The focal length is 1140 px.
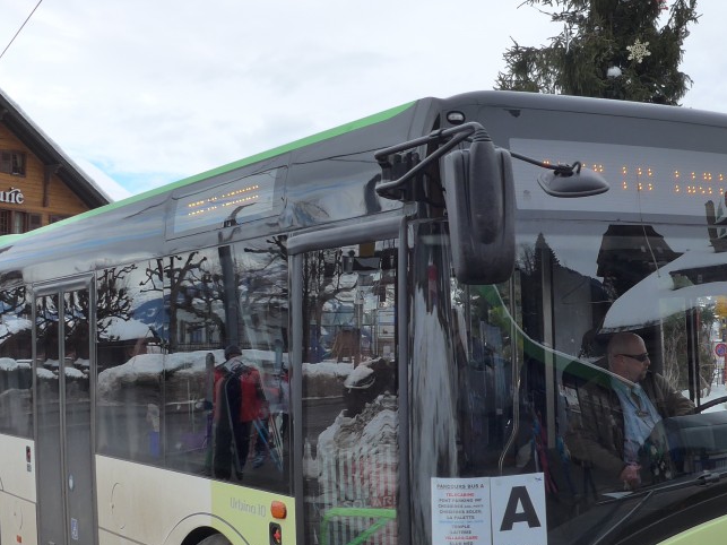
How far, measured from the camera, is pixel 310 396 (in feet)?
16.4

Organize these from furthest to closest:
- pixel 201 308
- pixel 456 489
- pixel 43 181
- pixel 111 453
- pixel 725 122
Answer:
1. pixel 43 181
2. pixel 111 453
3. pixel 201 308
4. pixel 725 122
5. pixel 456 489

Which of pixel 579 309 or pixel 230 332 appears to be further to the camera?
pixel 230 332

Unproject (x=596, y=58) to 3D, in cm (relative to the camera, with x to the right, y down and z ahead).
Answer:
(301, -276, 1469)

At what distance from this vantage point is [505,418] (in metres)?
4.17

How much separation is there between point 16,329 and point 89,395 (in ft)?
5.98

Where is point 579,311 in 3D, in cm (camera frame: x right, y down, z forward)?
(83, 15, 433)

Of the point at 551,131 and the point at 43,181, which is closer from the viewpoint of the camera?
the point at 551,131

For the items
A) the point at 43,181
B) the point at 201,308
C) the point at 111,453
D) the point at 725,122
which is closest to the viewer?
the point at 725,122

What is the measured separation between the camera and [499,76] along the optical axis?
19.3 m

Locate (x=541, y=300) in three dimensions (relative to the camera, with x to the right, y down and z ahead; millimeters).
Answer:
(669, 104, 4272)

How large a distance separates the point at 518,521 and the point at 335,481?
39.1 inches

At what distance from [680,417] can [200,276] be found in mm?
2774

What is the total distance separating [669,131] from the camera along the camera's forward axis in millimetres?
4759

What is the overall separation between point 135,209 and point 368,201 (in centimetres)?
290

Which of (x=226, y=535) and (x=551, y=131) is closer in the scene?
(x=551, y=131)

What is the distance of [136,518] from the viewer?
684cm

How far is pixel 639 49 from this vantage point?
14397 millimetres

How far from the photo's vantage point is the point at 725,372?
4.69m

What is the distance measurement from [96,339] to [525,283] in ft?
13.1

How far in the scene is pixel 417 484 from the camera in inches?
167

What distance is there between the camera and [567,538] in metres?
4.18

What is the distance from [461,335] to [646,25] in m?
11.7
